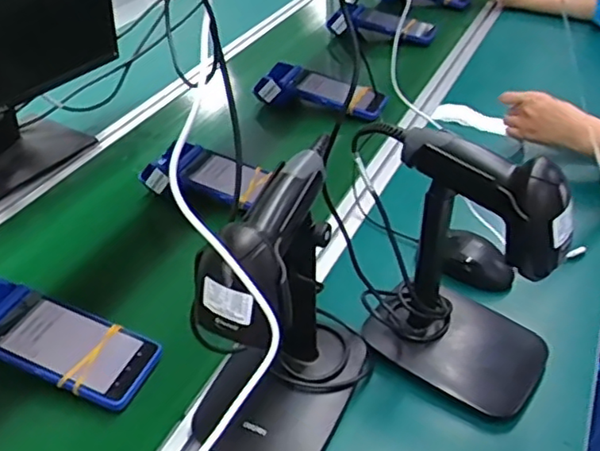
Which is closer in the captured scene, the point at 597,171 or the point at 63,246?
the point at 597,171

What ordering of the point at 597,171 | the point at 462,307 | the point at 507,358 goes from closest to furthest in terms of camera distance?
the point at 507,358 → the point at 462,307 → the point at 597,171

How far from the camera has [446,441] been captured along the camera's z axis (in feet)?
1.826

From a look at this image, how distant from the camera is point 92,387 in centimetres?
57.7

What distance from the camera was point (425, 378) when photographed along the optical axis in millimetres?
587

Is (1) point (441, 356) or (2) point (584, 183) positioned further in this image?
(2) point (584, 183)

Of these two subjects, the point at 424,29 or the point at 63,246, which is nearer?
the point at 63,246

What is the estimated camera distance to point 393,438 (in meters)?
0.559

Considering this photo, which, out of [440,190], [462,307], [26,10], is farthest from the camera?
[26,10]

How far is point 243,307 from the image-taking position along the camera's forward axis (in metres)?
0.416

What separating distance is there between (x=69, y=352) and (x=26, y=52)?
2.055 ft

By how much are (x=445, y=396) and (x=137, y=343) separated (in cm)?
31.0

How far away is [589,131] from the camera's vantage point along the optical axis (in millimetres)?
813

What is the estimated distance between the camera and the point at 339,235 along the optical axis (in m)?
0.604

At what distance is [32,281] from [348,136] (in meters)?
0.584

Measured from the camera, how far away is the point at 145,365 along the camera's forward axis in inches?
23.81

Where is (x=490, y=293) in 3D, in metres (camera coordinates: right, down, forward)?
(0.213, 0.076, 0.682)

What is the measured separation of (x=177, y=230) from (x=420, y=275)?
39.6cm

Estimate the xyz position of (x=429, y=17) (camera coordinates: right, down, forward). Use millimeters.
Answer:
(294, -472, 1382)

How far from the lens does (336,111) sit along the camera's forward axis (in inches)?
40.62

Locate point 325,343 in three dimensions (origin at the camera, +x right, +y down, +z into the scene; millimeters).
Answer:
(25, 117, 606)

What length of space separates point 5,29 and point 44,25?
60 mm

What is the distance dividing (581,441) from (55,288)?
2.730ft
